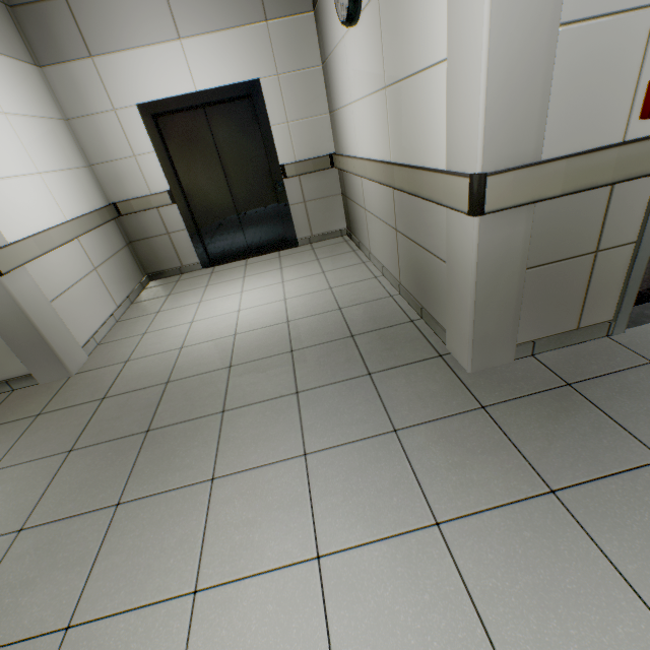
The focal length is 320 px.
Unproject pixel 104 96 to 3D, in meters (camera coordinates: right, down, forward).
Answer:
(-2.59, -2.67, 3.81)

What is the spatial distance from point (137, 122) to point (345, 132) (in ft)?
8.42

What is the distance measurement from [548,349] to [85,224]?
4.54m

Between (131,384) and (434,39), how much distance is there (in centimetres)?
299

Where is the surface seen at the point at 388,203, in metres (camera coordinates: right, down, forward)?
(0.55, -1.05, 2.80)

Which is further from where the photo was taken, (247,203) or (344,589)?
(247,203)

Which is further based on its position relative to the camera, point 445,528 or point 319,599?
point 445,528

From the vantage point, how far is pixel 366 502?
4.78 ft

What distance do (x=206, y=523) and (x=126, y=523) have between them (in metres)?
0.43

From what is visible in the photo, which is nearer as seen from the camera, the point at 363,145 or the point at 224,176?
the point at 363,145

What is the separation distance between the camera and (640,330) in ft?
6.75

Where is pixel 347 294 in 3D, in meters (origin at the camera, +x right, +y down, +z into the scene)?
(0.23, -0.31, 3.29)

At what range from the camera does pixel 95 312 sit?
137 inches

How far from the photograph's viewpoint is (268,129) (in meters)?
4.20

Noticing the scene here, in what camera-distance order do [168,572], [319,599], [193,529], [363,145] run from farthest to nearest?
[363,145], [193,529], [168,572], [319,599]

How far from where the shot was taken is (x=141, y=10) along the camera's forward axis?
3.52 metres

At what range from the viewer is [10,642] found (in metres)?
1.26

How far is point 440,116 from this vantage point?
5.48 feet

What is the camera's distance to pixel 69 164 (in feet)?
12.1

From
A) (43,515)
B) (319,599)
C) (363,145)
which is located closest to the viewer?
(319,599)

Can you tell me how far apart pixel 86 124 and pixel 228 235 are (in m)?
2.01

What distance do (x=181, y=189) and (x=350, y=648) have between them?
4.84m

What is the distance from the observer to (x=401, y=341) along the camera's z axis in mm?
2430
